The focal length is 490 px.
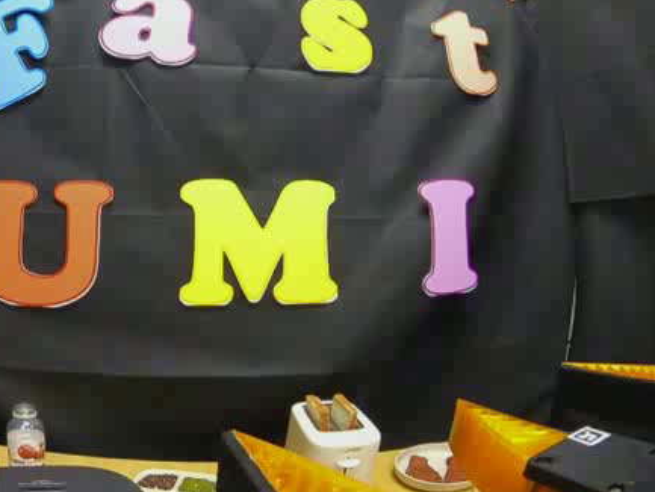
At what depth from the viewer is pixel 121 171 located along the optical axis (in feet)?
3.095

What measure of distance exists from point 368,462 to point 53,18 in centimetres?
122.6

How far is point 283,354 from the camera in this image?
1.014m

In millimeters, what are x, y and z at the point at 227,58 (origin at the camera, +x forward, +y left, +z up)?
(1029, 201, 491)

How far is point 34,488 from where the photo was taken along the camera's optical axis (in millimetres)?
343

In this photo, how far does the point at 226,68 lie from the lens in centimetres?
102.5

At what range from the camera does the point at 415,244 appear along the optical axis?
3.515 feet

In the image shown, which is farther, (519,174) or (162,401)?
(519,174)

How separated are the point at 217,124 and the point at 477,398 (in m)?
0.910

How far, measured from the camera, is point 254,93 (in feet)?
3.404

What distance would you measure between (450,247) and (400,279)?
140mm

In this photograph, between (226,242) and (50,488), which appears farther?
(226,242)

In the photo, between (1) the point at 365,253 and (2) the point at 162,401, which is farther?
(1) the point at 365,253

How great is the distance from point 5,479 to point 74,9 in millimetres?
1116

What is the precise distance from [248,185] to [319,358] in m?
0.450

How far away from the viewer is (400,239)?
1072 mm

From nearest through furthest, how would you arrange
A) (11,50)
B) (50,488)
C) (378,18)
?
(50,488)
(11,50)
(378,18)

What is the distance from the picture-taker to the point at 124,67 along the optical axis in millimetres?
952

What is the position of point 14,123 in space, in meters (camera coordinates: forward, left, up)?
(0.857, 0.660, 0.315)

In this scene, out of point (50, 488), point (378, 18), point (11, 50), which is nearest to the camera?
point (50, 488)

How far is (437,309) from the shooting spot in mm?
1070

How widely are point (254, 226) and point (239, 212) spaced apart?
1.83 inches

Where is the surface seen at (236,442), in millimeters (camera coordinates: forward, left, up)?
(142, 24, -71)
